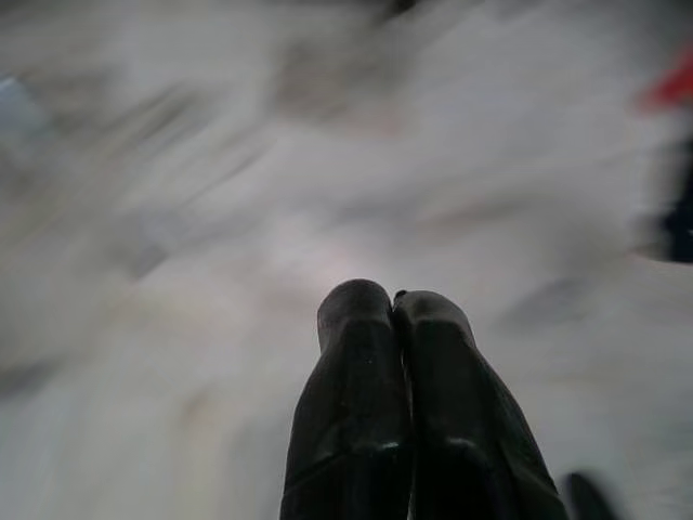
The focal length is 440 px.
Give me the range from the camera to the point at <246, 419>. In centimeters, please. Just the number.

72.4

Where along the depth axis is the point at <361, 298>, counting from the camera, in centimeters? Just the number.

8.3

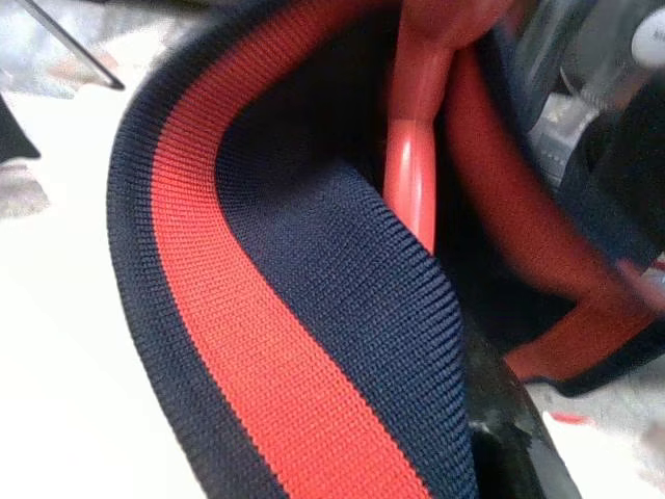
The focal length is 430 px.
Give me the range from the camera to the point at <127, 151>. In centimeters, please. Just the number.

6.6

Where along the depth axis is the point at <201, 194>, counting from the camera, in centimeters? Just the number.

7.3

